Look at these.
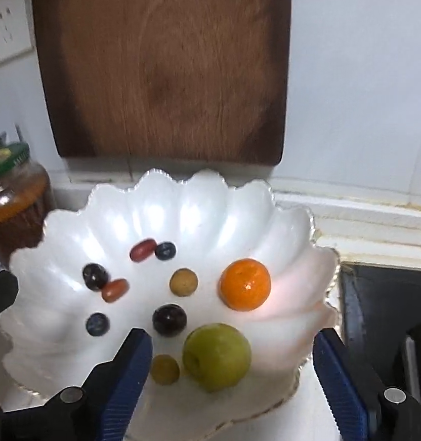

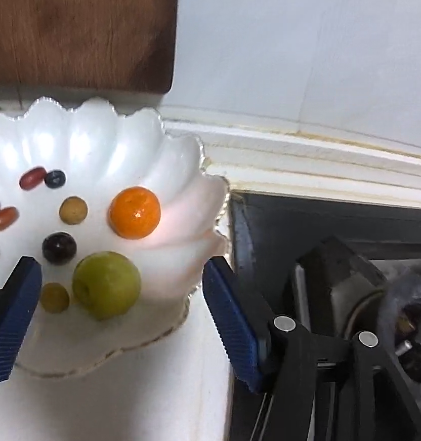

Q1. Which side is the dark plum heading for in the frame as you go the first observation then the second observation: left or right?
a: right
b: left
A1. b

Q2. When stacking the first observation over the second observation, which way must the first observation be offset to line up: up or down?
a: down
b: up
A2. b

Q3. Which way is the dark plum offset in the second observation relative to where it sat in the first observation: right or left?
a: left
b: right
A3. a

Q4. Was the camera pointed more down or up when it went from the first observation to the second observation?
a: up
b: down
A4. b

